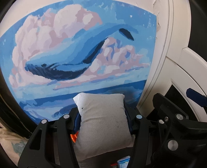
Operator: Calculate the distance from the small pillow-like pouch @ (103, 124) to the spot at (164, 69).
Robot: The small pillow-like pouch @ (103, 124) and the spot at (164, 69) are 0.330 m apart.
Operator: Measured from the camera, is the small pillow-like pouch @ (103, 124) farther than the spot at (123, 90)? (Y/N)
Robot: N
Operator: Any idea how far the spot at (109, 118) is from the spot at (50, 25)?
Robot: The estimated distance from the spot at (50, 25) to the spot at (109, 118) is 0.184 m.
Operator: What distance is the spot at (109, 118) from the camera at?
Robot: In this image, the depth of the spot at (109, 118) is roughly 0.077 m.
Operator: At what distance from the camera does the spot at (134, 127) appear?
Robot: The spot at (134, 127) has a depth from the camera of 0.068 m.
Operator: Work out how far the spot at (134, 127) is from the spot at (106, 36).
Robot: In the real scene, the spot at (134, 127) and the spot at (106, 36) are separated by 0.163 m, point to point.
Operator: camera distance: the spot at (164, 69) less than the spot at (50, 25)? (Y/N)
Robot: N
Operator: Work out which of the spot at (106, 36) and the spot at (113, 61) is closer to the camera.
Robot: Of the spot at (106, 36) and the spot at (113, 61), the shallower in depth is the spot at (106, 36).
